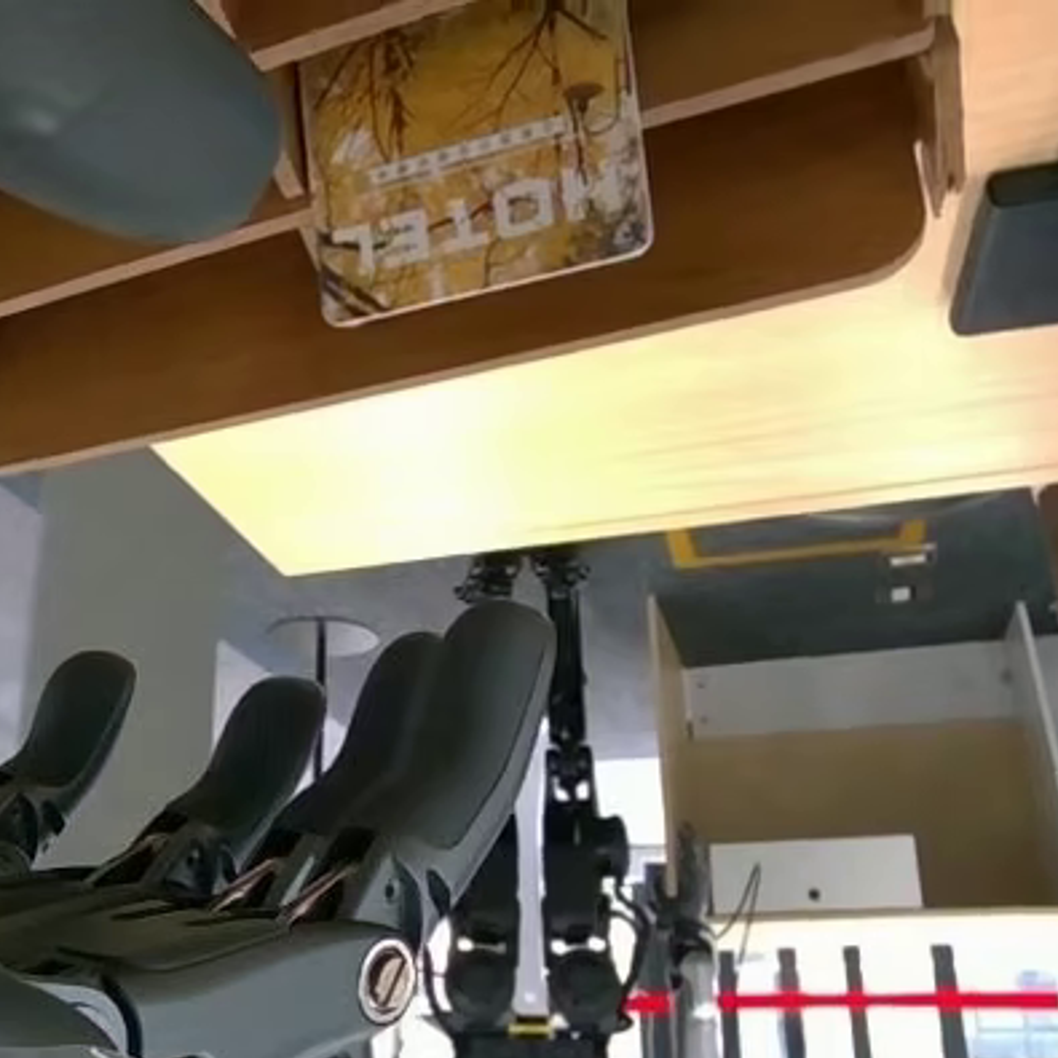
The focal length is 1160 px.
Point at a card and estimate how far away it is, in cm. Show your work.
Position in the image: (478, 148)
Endpoints: (312, 187), (637, 109)
Size in pixels = √((637 − 312)² + (187 − 109)²) = 334 px
True size ≈ 5.1 cm
Distance = focal length × true size / size in pixels = 1160 × 5.1 / 334 = 17.7 cm
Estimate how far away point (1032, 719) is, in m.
2.318
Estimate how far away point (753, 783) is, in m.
2.583
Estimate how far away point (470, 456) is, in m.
0.490
